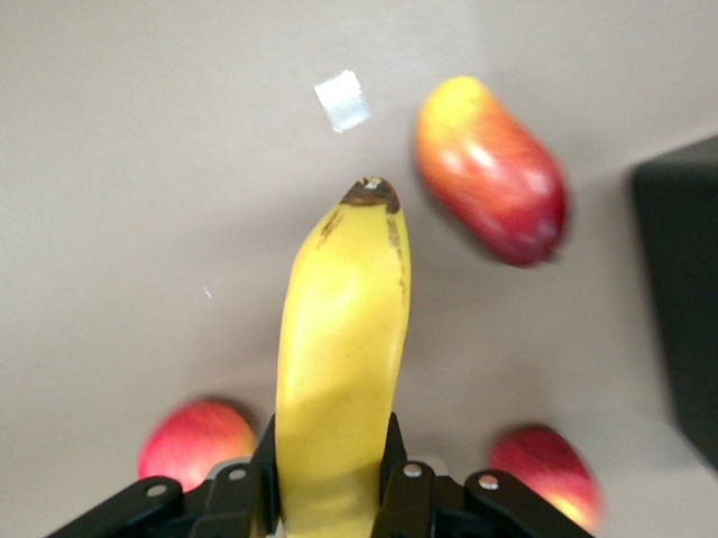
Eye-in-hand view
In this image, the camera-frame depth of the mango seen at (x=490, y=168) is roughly 9 inches.
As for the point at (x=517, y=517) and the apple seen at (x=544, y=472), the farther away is the apple seen at (x=544, y=472).
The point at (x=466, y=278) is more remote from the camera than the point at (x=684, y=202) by 3 inches.
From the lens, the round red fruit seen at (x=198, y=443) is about 11 inches away.
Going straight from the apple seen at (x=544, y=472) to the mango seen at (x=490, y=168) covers 8 inches.
